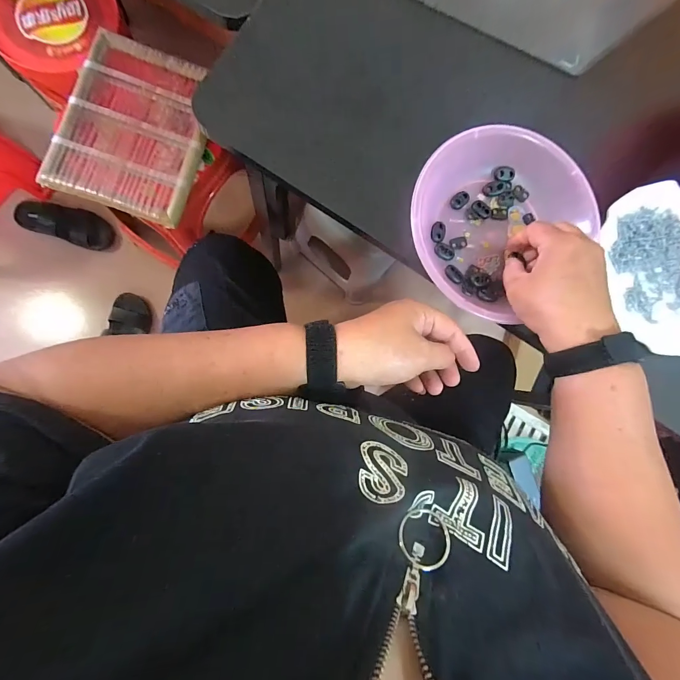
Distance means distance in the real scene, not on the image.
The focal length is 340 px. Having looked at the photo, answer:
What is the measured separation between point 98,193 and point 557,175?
674 mm

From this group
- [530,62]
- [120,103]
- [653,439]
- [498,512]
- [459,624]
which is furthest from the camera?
[120,103]

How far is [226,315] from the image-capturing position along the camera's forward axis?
51.2 cm

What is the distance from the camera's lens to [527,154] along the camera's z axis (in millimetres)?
352

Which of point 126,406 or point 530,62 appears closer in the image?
point 126,406

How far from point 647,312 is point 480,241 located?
0.206 meters

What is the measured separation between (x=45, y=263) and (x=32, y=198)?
0.215 meters

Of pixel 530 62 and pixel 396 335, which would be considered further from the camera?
pixel 530 62

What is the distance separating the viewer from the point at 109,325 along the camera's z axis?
36.35 inches

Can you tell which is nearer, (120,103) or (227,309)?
(227,309)

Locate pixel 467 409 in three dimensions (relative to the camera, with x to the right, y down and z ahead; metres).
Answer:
(0.209, 0.114, 0.560)

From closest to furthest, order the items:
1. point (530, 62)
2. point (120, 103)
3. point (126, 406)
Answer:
1. point (126, 406)
2. point (530, 62)
3. point (120, 103)

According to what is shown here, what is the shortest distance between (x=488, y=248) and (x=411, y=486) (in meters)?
0.271

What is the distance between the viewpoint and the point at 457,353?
0.296 meters

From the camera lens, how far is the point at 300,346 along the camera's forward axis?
243 millimetres

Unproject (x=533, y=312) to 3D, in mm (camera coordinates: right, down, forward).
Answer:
(171, -24, 301)

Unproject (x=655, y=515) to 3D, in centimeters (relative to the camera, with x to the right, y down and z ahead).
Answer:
(23.7, 13.2, 25.7)

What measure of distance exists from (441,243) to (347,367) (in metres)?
0.192

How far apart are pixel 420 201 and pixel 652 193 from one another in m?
0.268

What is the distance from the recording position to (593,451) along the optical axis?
27.5 centimetres

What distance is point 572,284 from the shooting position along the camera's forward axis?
0.918 feet

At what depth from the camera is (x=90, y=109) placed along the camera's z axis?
1.880 ft

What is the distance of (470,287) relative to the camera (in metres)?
0.354
